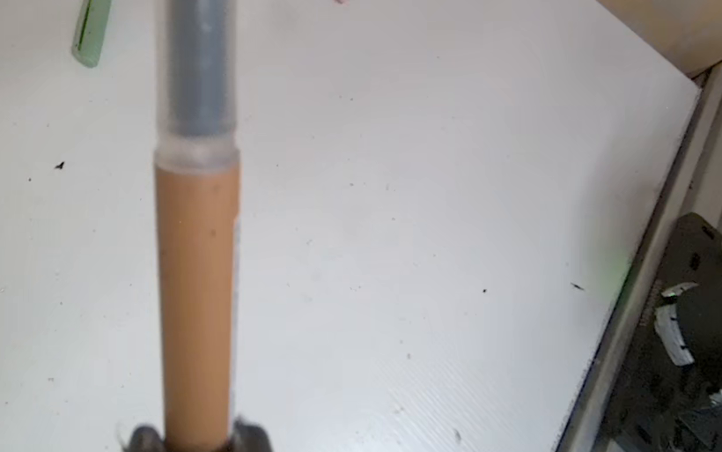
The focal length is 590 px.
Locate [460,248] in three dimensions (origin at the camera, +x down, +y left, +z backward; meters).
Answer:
(0.010, -0.057, -0.415)

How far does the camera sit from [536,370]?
0.41 meters

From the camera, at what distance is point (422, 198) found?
41.5 centimetres

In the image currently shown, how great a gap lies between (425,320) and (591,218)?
0.17 metres

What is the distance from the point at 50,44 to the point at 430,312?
277 millimetres

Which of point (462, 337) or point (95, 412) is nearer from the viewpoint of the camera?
point (95, 412)

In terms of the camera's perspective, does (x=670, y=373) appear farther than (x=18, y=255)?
Yes

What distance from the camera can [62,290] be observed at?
0.28 metres

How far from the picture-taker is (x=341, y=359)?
34.5 cm

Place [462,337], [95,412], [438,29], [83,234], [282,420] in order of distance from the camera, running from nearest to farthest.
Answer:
[95,412] < [83,234] < [282,420] < [462,337] < [438,29]

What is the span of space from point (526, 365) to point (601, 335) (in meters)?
0.07

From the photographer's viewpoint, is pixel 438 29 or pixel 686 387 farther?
pixel 438 29

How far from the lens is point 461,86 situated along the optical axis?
0.48 m

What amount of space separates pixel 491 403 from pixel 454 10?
28.8cm

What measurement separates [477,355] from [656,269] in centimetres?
17.6

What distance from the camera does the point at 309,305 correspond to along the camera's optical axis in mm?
346

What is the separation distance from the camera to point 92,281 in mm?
288

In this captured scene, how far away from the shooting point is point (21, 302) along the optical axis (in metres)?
0.27

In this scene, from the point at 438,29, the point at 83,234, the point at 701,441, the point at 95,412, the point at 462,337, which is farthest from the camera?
the point at 438,29

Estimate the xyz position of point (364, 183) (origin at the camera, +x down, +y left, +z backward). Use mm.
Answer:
(-27, 1, -397)

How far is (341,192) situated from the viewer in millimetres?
385

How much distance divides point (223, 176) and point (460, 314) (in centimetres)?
32.6

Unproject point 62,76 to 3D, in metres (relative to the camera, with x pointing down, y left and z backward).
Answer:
(-0.082, 0.178, -0.315)
